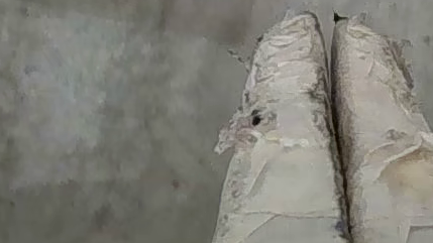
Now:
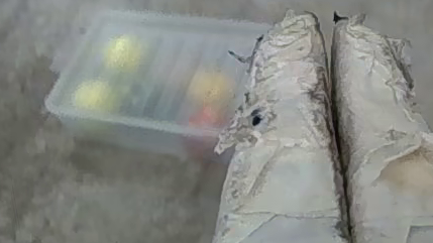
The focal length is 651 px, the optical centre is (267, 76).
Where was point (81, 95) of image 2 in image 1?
out of view
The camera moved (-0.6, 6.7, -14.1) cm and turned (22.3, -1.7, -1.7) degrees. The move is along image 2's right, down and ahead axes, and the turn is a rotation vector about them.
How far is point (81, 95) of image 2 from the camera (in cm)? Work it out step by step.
Same point in image 1: out of view, so can't triangulate
Depth by eye ≈ 86.2 cm
